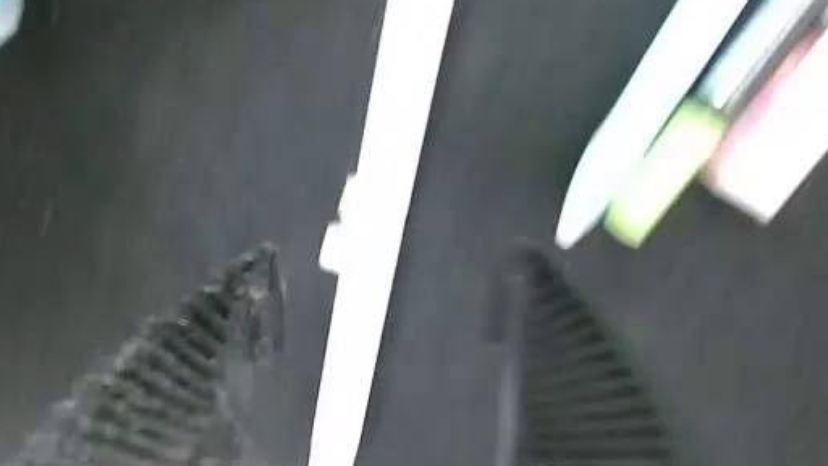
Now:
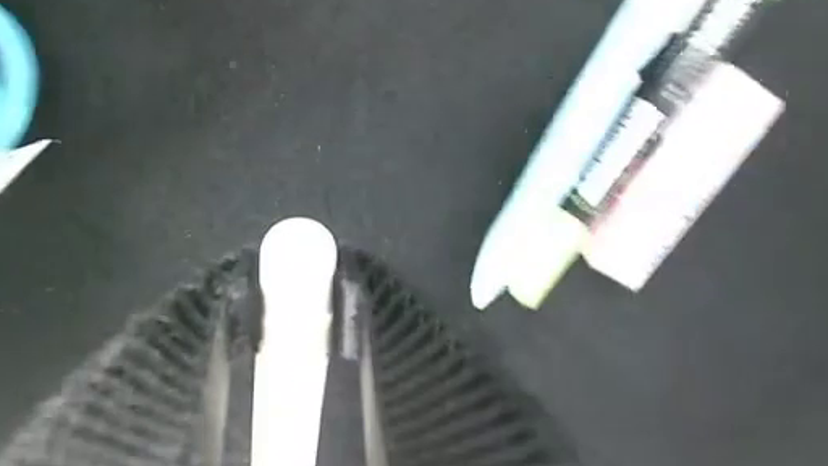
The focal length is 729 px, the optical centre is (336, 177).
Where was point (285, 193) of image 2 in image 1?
[330, 92]
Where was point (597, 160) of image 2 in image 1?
[735, 56]
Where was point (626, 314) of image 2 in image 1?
[747, 254]
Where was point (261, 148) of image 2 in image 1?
[301, 32]
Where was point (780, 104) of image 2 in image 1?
out of view
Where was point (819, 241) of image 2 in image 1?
out of view
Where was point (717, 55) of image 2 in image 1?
out of view
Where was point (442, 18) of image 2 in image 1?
out of view
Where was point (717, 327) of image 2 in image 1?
out of view
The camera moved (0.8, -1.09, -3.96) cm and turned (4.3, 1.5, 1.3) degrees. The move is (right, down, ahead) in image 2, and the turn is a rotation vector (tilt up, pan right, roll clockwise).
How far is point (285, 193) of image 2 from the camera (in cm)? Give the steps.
Same point in image 1: (330, 92)
Lens distortion: small
With the camera's turn undone = (330, 92) rotated by (-4.3, -1.5, -1.3) degrees = (310, 147)
Parallax in y = 147 - 193 = -46 px
Pixels from centre = 147 - 177 = -30 px
Depth = (focal length * move down - pixels from centre * move ahead) / parallax = (729 * (-1.09) - (-30) * (-3.96)) / (-46) = (-794.61 - 118.8) / (-46) = -913.41 / (-46) = 19.9 cm
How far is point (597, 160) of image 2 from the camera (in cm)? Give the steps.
Same point in image 1: (735, 56)
Lens distortion: small
With the camera's turn undone = (735, 56) rotated by (-4.3, -1.5, -1.3) degrees = (705, 104)
Parallax in x = 705 - 597 = 108 px
Pixels from centre = 705 - 336 = 369 px
Depth = (focal length * move right - pixels from centre * move ahead) / parallax = (729 * 0.8 - 369 * (-3.96)) / 108 = (583.2 - (-1461.24)) / 108 = 2044.44 / 108 = 18.9 cm
